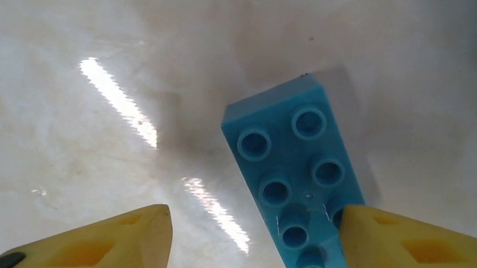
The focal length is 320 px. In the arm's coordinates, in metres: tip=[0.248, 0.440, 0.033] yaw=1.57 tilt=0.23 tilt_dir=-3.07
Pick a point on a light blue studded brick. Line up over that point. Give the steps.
Light blue studded brick: pixel (281, 132)
Going straight down, the gripper lands at: (257, 214)
Offset right in the picture ≈ 0.007 m
Offset up in the picture ≈ 0.027 m
Picture right, in the arm's axes = (cos(yaw), sin(yaw)) = (cos(1.57), sin(1.57)) = (0.001, 1.000)
Picture up, in the arm's axes = (-sin(yaw), cos(yaw)) = (-1.000, 0.001)
Move = offset right * picture right + offset up * picture up = 0.007 * (0.001, 1.000) + 0.027 * (-1.000, 0.001) = (-0.027, 0.007) m
Goal = tip + move = (0.248, 0.440) + (-0.027, 0.007) = (0.221, 0.447) m
Length of the move = sqrt((-0.027)^2 + 0.007^2) = 0.028 m
Lined up to begin with (within 0.02 m)? 0.028 >= 0.02, so no
